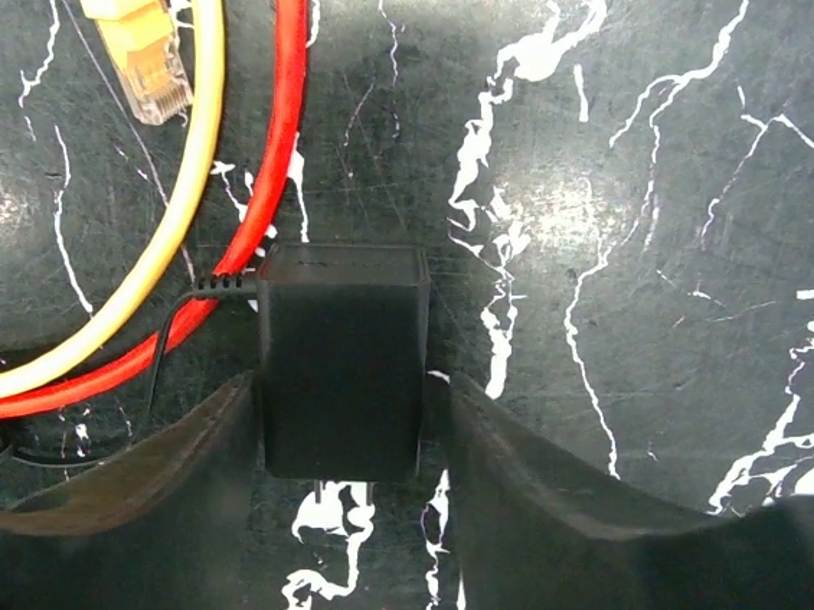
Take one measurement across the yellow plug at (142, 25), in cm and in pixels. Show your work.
Actual size ≈ 1.3 cm
Edge pixels: (105, 44), (169, 13)
Size in pixels = √((169 − 105)² + (44 − 13)²) = 71 px
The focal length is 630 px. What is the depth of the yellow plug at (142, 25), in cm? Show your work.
Distance from the camera = focal length × actual size ÷ size in pixels = 630 × 1.3 ÷ 71 = 11.5 cm
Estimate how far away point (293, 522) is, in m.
0.178
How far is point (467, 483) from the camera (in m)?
0.104
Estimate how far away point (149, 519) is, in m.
0.067
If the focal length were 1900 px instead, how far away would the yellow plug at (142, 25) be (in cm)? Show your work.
Distance from the camera = focal length × actual size ÷ size in pixels = 1900 × 1.3 ÷ 71 = 34.8 cm
